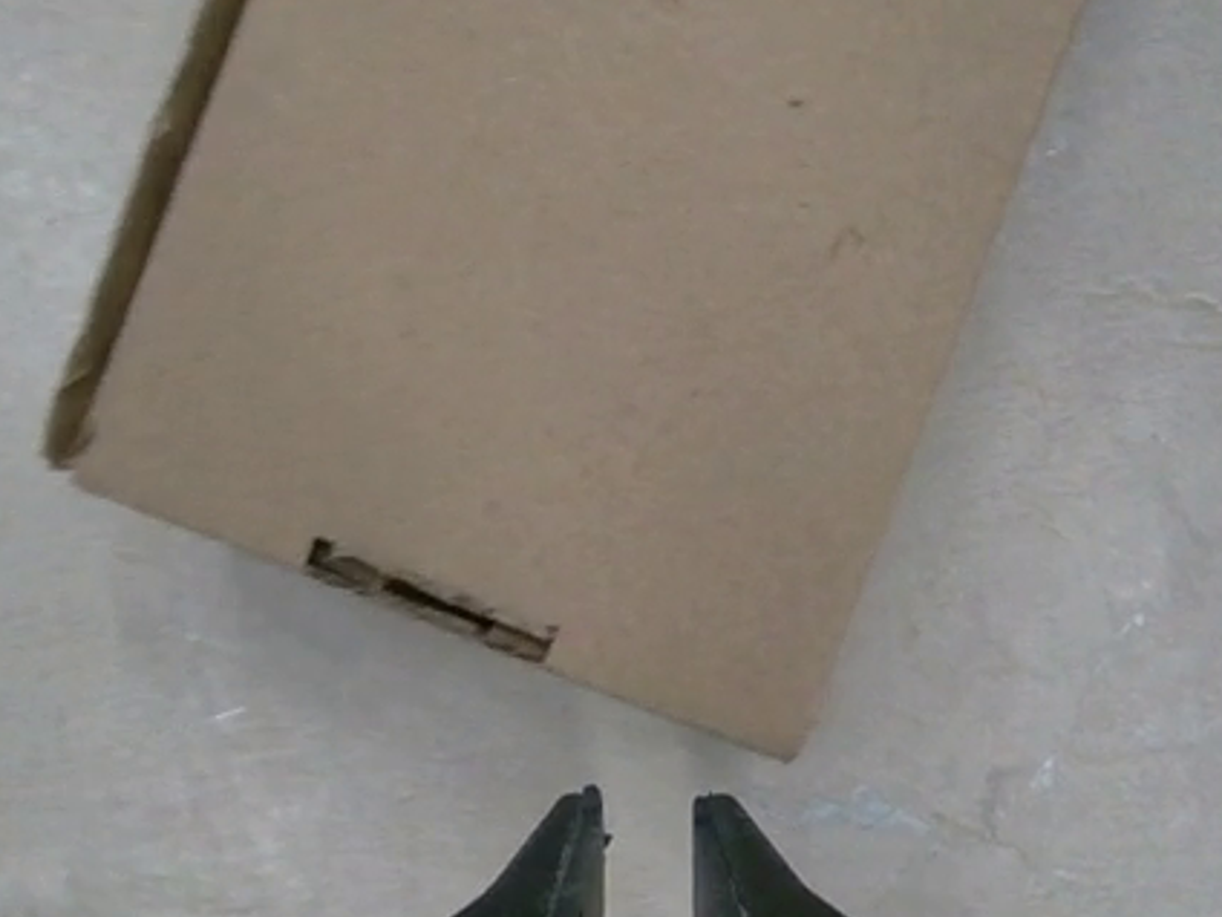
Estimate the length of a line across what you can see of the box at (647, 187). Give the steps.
True size ≈ 9.4 cm
Edge pixels: (199, 19), (965, 307)
Size in pixels = √((965 − 199)² + (307 − 19)²) = 818 px
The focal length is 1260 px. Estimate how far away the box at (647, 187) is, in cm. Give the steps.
Distance from the camera = focal length × true size ÷ size in pixels = 1260 × 9.4 ÷ 818 = 14.5 cm
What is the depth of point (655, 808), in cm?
19.4
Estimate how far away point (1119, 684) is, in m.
0.193
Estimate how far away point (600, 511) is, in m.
0.142
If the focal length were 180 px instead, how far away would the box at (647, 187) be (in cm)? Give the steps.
Distance from the camera = focal length × true size ÷ size in pixels = 180 × 9.4 ÷ 818 = 2.1 cm
